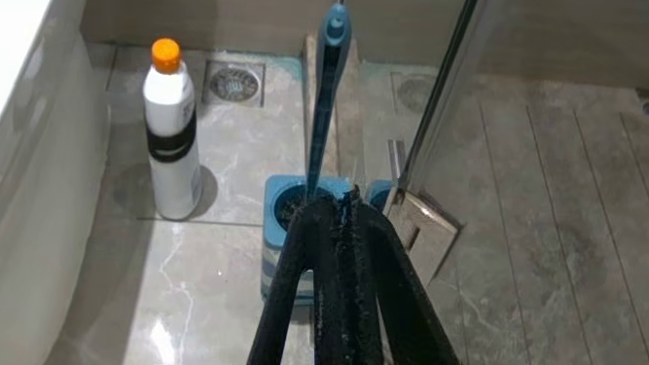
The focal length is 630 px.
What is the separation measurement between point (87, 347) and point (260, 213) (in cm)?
28.1

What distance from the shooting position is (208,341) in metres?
0.722

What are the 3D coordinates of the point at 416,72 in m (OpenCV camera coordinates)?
(0.138, -0.167, 0.995)

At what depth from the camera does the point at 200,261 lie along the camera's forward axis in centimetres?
78.8

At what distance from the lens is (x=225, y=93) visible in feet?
3.136

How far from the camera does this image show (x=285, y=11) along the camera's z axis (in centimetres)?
95.3

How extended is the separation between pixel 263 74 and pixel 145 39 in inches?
7.68

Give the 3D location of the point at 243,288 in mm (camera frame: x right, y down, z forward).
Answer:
(-102, 132, 769)

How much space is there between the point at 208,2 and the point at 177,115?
0.318 metres

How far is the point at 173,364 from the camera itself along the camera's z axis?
2.295ft

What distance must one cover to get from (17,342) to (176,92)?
0.321m

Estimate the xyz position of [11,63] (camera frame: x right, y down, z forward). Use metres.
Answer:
(-0.228, -0.086, 0.446)

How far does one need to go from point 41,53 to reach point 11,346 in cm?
34.1

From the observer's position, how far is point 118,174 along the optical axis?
0.866m

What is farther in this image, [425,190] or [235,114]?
[235,114]

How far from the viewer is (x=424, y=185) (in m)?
0.496

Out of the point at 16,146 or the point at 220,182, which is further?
the point at 220,182

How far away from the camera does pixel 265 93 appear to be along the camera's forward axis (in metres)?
0.965

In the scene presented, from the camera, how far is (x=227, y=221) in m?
0.829

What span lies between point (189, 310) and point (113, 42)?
0.487 m
